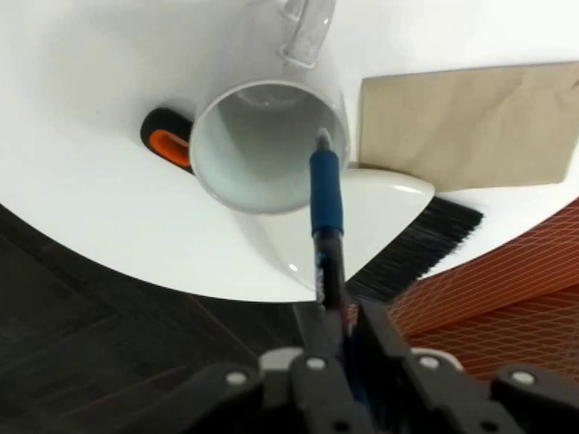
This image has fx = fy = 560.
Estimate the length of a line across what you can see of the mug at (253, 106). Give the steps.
Actual size: about 7.7 cm
Edge pixels: (200, 106), (343, 106)
Apparent size = 343 - 200 = 143 px
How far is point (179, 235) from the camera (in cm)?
51.8
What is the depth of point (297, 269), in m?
0.517
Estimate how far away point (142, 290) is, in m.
1.644
